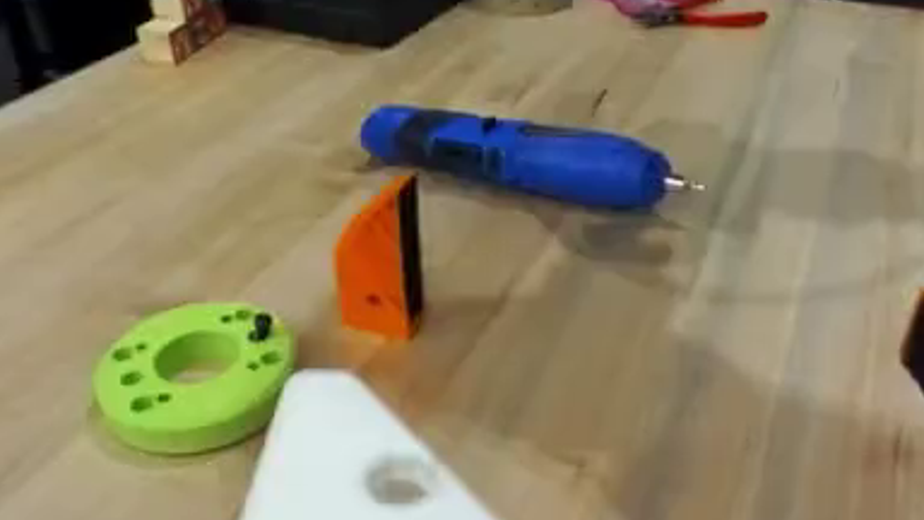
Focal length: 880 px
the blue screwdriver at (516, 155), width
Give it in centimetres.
4.5 cm.
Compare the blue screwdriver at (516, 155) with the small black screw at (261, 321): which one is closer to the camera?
The small black screw.
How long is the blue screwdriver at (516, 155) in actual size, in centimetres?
22.1 cm.
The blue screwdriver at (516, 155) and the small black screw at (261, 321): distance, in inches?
7.9 in.
